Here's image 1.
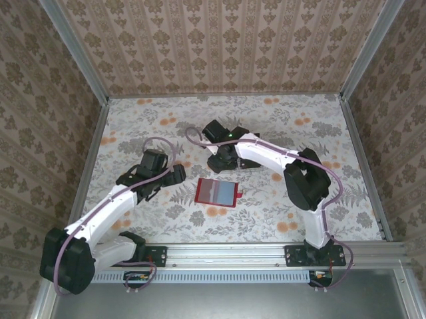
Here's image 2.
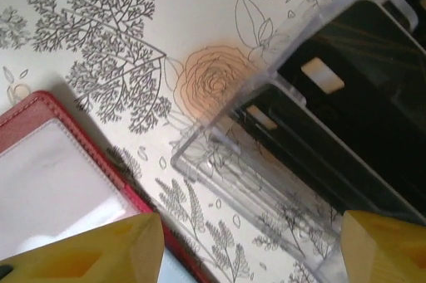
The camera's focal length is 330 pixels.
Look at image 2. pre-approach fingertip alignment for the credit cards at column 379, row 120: right 0.03 meters, up 0.03 meters
